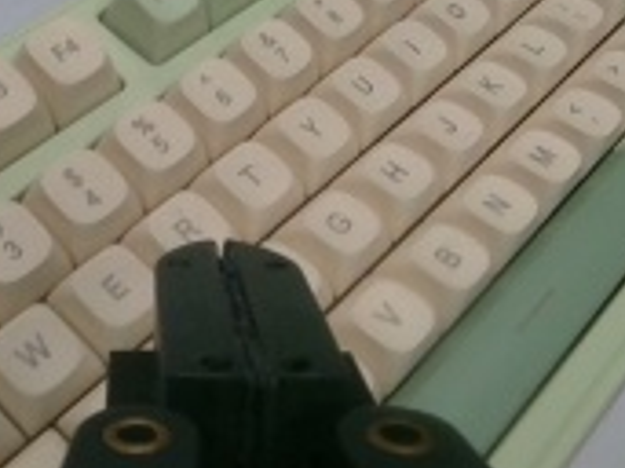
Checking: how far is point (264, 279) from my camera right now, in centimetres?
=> 8.8 centimetres
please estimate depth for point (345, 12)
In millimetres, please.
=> 191 millimetres
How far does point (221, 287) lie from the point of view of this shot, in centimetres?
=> 8.6 centimetres
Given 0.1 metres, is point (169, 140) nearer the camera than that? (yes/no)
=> No
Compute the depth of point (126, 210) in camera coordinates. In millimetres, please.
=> 148 millimetres
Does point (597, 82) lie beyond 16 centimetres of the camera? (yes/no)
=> Yes
